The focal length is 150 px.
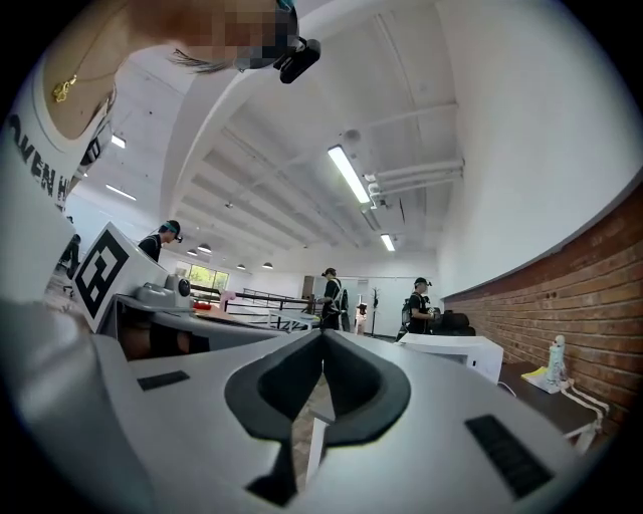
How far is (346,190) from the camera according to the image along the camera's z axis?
3.162m

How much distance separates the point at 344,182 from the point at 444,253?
9.847ft

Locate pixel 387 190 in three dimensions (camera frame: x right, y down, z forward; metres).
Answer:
(0.968, -1.030, 2.094)

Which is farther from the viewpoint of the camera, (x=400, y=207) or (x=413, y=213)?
(x=413, y=213)

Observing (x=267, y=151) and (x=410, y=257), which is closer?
(x=267, y=151)

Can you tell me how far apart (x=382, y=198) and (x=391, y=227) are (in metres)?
0.861

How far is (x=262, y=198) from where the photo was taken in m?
3.630

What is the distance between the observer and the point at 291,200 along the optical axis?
13.031 feet

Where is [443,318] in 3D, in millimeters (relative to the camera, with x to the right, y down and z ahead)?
(1363, 697, 1388)

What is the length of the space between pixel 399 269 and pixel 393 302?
1.196 m

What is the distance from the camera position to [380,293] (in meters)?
5.167

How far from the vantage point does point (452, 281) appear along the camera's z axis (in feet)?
8.271

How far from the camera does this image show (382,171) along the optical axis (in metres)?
2.246

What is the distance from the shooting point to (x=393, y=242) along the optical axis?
163.96 inches

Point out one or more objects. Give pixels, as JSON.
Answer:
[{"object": "microwave", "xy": [457, 352]}]

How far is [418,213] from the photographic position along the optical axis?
3.026m

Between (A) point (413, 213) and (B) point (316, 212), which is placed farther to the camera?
(B) point (316, 212)

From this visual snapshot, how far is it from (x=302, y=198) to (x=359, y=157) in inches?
70.72
